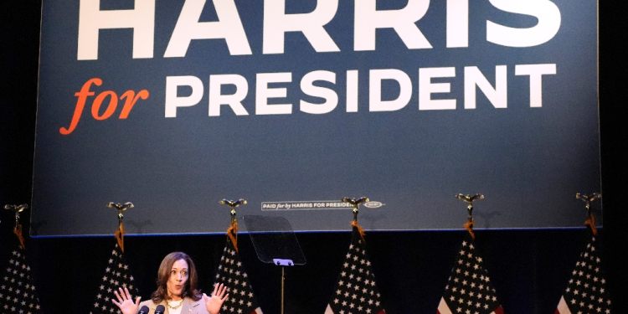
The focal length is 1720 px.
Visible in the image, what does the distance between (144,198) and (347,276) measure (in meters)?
1.77

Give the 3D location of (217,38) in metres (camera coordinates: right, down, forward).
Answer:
(-0.74, -0.91, 13.20)

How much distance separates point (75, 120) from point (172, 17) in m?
1.10

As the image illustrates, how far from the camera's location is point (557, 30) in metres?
12.4

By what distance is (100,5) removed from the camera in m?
13.7

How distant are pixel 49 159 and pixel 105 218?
734 mm

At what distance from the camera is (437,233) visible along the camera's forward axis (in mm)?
12656

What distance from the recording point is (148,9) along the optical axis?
13.5 meters

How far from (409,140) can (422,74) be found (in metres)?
0.53

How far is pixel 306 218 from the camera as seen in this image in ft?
40.5

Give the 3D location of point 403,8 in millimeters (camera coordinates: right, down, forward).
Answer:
(665, -1106, 12867)

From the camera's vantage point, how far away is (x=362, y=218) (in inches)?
480

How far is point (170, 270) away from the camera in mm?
11445

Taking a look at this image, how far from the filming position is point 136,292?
41.1 ft

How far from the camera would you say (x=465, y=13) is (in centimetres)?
1268

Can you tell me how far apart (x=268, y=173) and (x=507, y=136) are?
1.78m

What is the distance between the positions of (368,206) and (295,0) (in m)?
1.89

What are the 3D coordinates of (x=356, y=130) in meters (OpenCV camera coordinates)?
(0.31, -0.20, 12.59)
